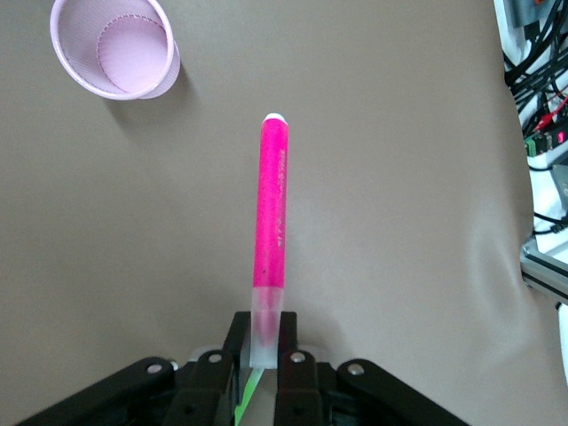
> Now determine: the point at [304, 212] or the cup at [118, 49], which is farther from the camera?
The point at [304, 212] sits farther back.
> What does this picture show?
A black gripper holds a bright pink marker with a translucent cap over a greyish-beige surface, with a pale pink cup at the top left and cables and electronics at the right edge.
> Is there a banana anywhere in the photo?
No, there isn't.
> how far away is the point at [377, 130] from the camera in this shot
17.0 inches from the camera.
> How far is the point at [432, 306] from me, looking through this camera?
Close to 21.0 inches.
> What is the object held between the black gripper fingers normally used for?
It is normally used for writing, drawing or highlighting.
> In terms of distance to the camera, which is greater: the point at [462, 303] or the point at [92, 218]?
The more distant is the point at [462, 303].
